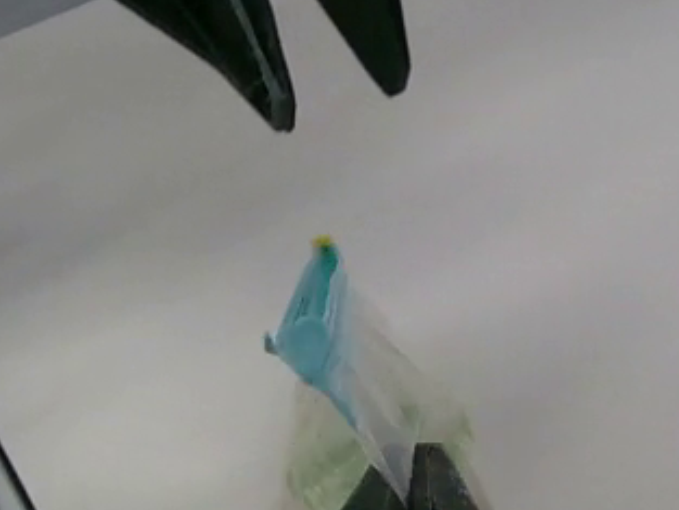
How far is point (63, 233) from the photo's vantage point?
2.043 feet

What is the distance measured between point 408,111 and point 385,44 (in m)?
0.432

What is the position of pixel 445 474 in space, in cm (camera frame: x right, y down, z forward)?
(1.6, 3.2, 12.1)

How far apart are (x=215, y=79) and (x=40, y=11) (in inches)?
9.89

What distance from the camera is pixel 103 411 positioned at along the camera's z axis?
527 mm

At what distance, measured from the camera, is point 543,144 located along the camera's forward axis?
2.094ft

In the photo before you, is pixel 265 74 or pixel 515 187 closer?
pixel 265 74

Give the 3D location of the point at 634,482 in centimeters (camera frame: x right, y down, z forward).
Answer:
(16.8, 12.9, 46.1)

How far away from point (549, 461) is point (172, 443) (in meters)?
0.222

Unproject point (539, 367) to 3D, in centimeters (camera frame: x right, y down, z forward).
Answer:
(12.4, 7.0, 51.5)

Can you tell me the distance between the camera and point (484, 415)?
19.61 inches

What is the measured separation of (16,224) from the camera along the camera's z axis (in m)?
0.632

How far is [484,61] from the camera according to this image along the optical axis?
703 millimetres

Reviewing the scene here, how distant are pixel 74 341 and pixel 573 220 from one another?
1.128ft

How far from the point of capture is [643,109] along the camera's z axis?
0.654 metres

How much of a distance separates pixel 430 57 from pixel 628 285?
0.882ft

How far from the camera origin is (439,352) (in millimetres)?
529

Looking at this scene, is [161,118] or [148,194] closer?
[148,194]

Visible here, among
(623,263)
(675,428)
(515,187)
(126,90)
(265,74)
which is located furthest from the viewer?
(126,90)

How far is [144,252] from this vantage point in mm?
604

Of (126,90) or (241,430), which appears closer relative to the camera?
(241,430)

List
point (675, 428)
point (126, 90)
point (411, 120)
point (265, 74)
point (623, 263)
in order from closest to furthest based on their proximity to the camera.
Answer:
point (265, 74)
point (675, 428)
point (623, 263)
point (411, 120)
point (126, 90)

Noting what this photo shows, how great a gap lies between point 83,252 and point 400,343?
0.233m
